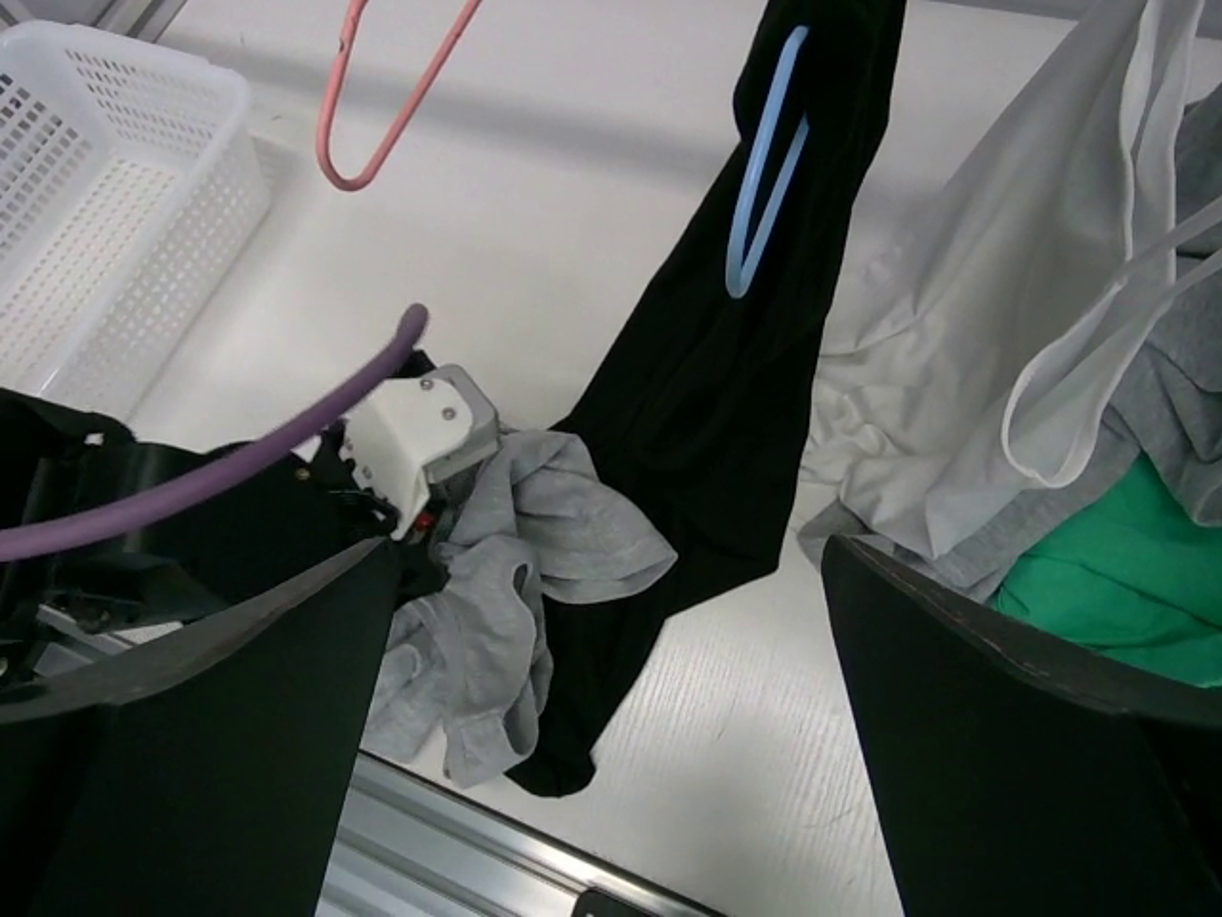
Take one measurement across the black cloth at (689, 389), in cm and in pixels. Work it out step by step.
Actual size ≈ 15.1 cm
Opposite edges: (600, 367), (807, 419)
Size in the image = √((807 - 600)² + (419 - 367)²) = 213 px
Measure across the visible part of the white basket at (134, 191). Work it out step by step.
Actual size ≈ 28.6 cm
Opposite edges: (134, 41), (134, 405)
Size in the image = 405 - 41 = 364 px
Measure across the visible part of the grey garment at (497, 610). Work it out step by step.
Actual size ≈ 21.7 cm
Opposite edges: (389, 756), (596, 479)
Size in the image = √((596 - 389)² + (756 - 479)²) = 346 px
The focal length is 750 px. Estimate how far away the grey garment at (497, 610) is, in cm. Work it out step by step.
Depth = focal length · actual size / size in the image = 750 · 21.7 / 346 = 47.0 cm
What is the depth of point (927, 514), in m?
0.38
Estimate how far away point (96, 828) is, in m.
0.07
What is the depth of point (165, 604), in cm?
26.2
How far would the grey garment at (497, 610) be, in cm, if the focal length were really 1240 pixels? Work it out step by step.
Depth = focal length · actual size / size in the image = 1240 · 21.7 / 346 = 77.8 cm
